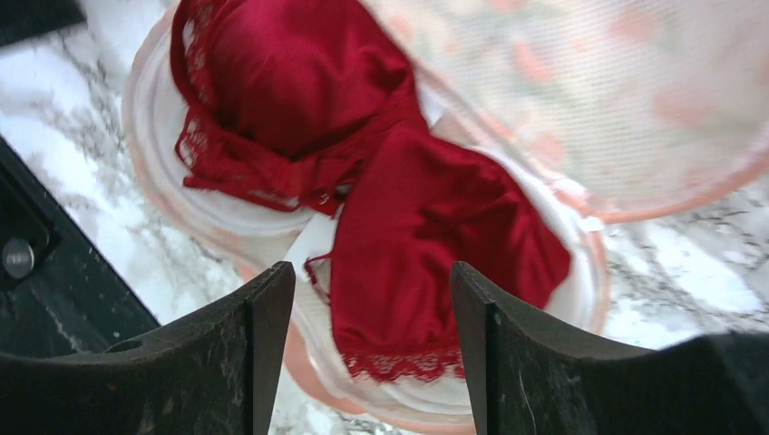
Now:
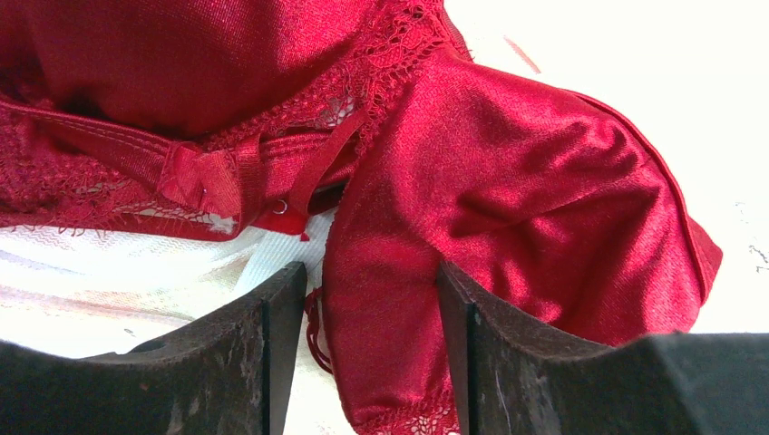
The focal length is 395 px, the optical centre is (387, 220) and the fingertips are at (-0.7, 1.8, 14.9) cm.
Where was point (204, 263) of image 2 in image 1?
[278, 228]
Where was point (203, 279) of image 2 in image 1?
[275, 239]
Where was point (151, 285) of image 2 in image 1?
[250, 238]
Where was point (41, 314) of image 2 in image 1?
[197, 244]
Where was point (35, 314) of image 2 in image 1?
[194, 243]
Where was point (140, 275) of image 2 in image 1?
[246, 230]
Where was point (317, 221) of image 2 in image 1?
[338, 208]
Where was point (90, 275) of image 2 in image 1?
[226, 220]
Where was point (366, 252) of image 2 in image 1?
[361, 234]
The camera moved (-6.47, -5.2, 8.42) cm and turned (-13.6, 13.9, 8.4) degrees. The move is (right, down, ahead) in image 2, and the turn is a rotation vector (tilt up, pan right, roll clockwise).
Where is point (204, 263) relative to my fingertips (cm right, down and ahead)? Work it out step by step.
Same point in image 1: (278, 228)
Lens distortion: small
Without the rotation = (278, 228) rotated by (13.6, -13.9, -8.4) degrees = (157, 154)
Disparity in y = 154 - 263 = -109 px
Pixels from centre = 154 - 220 = -66 px
Depth = (focal length × move down - pixels from centre × move ahead) / disparity = (395 × (-5.2) - (-66) × 8.42) / (-109) = (-2054 - (-555.72)) / (-109) = -1498.28 / (-109) = 13.7 cm
Right of the camera = (x - centre x) × depth / focal length = (204 - 387) × 13.7 / 395 = -6.3 cm
Down from the camera = (y - centre y) × depth / focal length = (263 - 220) × 13.7 / 395 = 1.5 cm
From the fingertips = (right, down, depth) - fingertips = (-6.3, 1.5, 13.7) - (-0.7, 1.8, 14.9) = (-5.6, -0.3, -1.2) cm
If I closed now, would that point be between the fingertips? no
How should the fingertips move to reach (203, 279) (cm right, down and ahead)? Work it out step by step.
Same point in image 1: (275, 239)
Lens distortion: small
Without the rotation = (275, 239) rotated by (13.6, -13.9, -8.4) degrees = (156, 167)
Disparity in y = 167 - 279 = -112 px
Pixels from centre = 167 - 220 = -53 px
Depth = (focal length × move down - pixels from centre × move ahead) / disparity = (395 × (-5.2) - (-53) × 8.42) / (-112) = (-2054 - (-446.26)) / (-112) = -1607.74 / (-112) = 14.4 cm
Right of the camera = (x - centre x) × depth / focal length = (203 - 387) × 14.4 / 395 = -6.7 cm
Down from the camera = (y - centre y) × depth / focal length = (279 - 220) × 14.4 / 395 = 2.2 cm
From the fingertips = (right, down, depth) - fingertips = (-6.7, 2.2, 14.4) - (-0.7, 1.8, 14.9) = (-6.0, 0.4, -0.5) cm
If I closed now, would that point be between the fingertips? no
